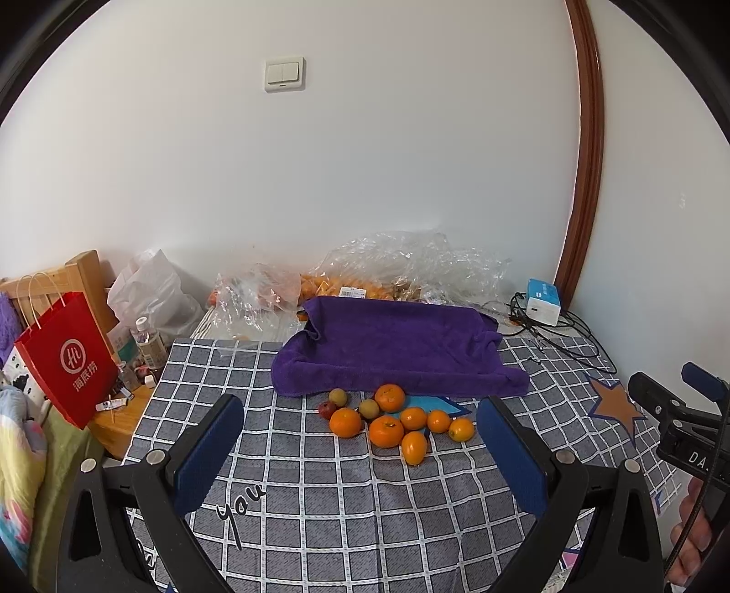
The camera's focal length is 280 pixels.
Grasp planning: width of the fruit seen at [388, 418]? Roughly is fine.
4 centimeters
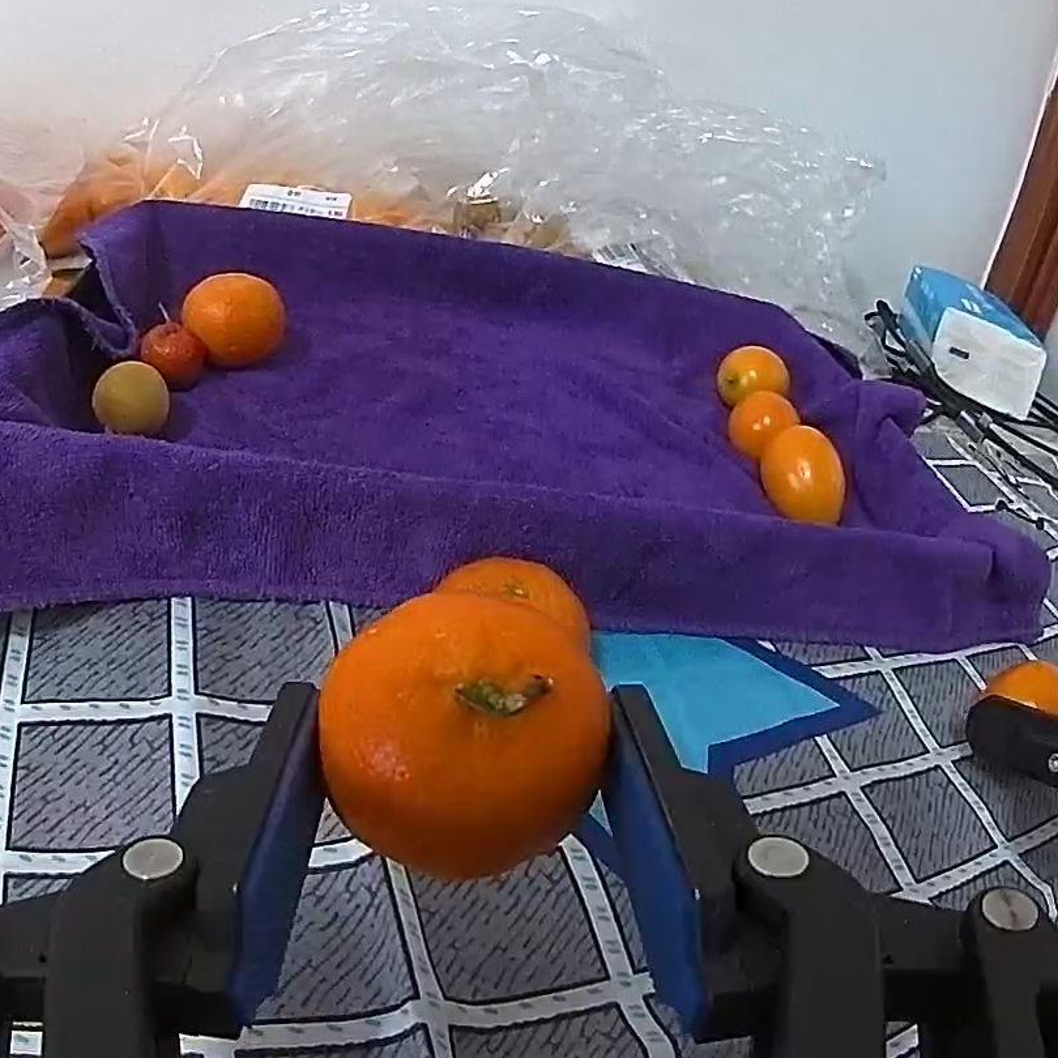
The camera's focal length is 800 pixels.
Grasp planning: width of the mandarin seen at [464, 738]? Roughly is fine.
4 centimeters
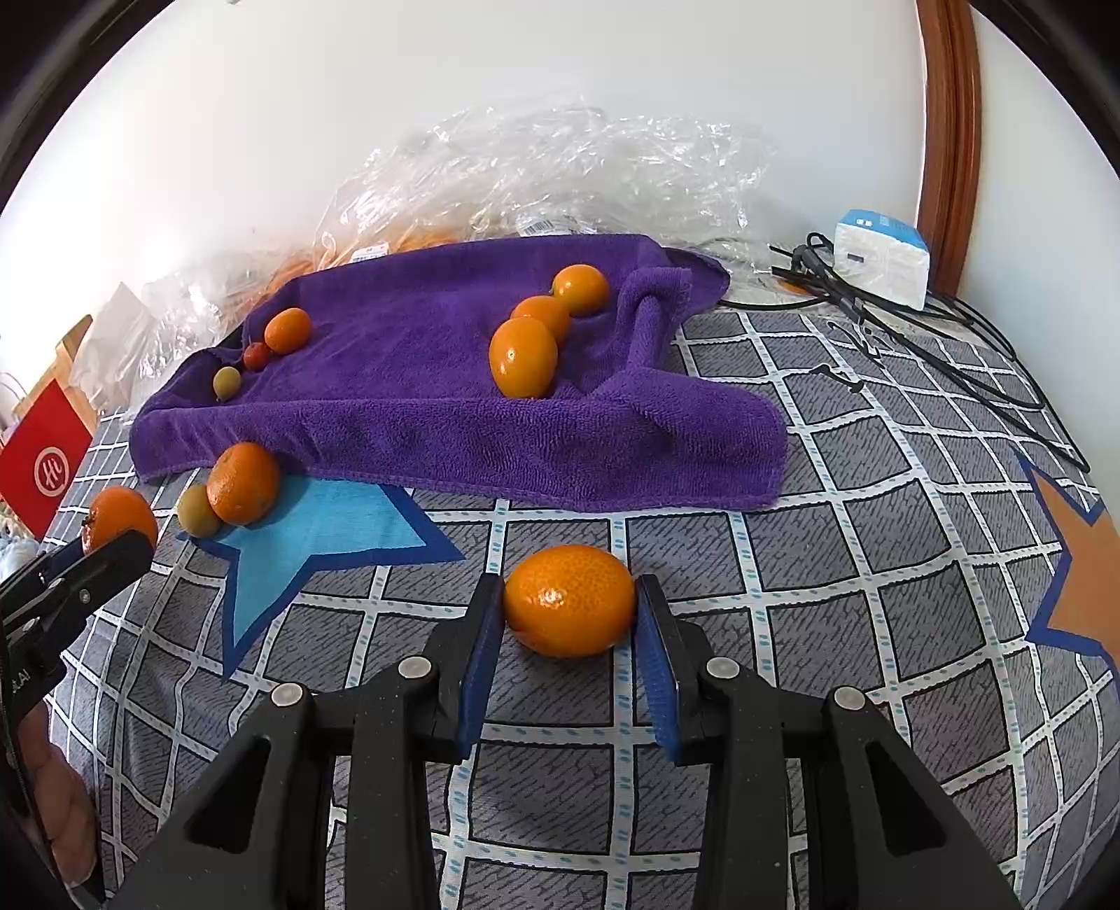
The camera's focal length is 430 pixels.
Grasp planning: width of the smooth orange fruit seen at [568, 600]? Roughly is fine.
3 centimeters
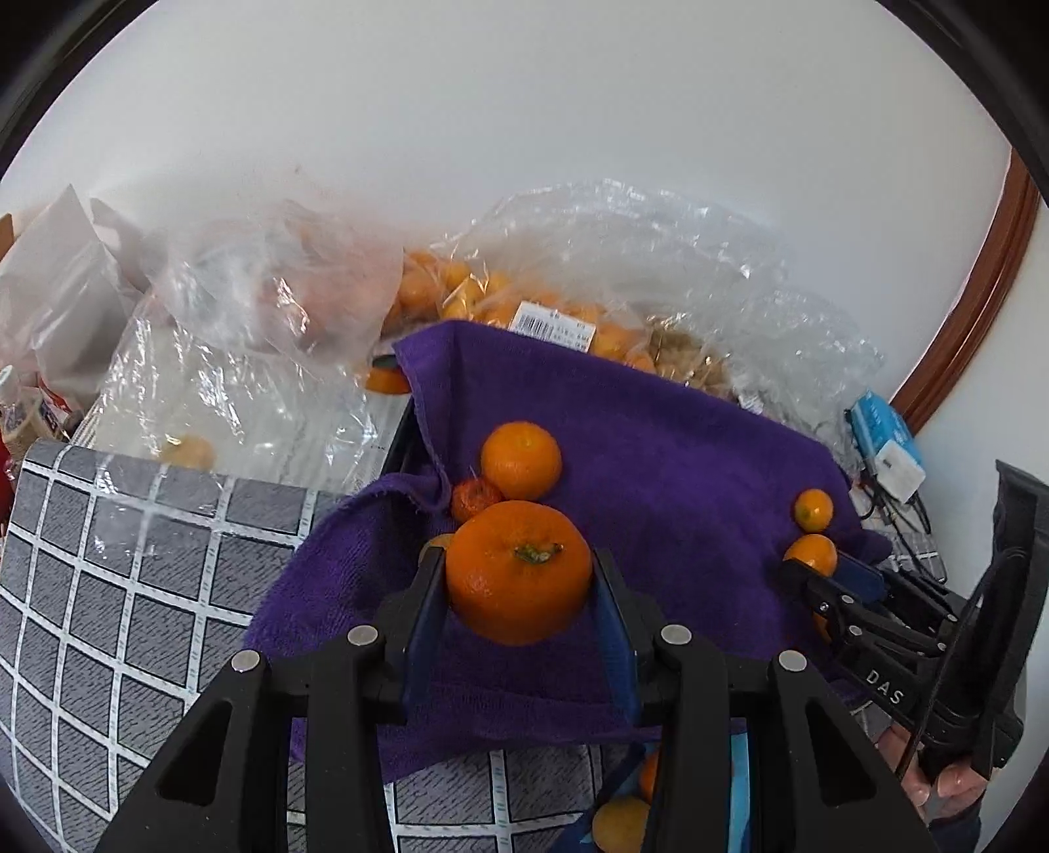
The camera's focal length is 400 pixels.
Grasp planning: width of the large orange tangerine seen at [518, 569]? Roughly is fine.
4 centimeters
